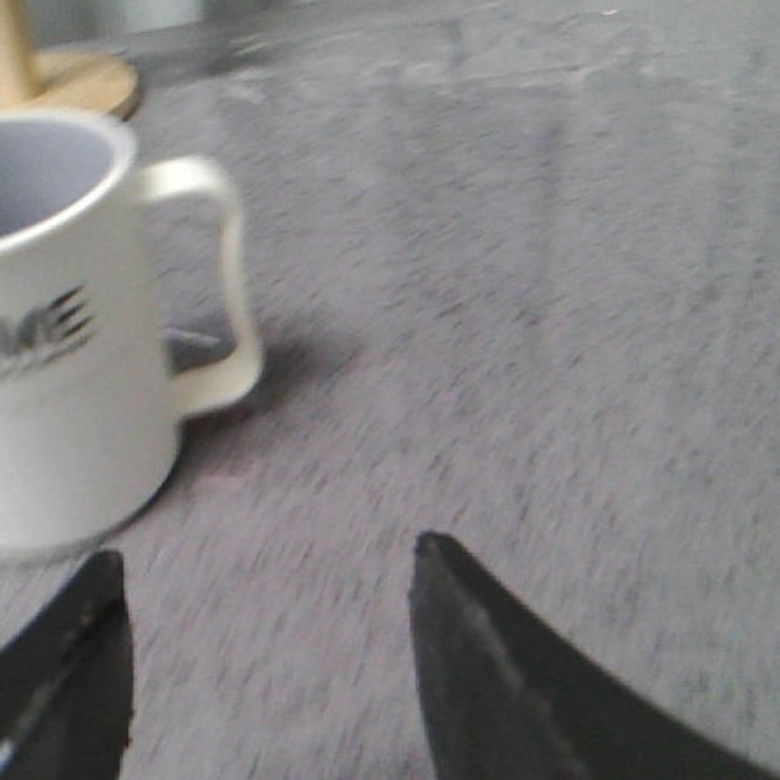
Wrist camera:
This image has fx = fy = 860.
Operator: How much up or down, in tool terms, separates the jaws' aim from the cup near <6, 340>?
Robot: up: 0.4 in
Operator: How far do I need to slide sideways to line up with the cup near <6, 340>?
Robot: left: 2.3 in
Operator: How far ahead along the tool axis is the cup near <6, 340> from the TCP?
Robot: 3.4 in
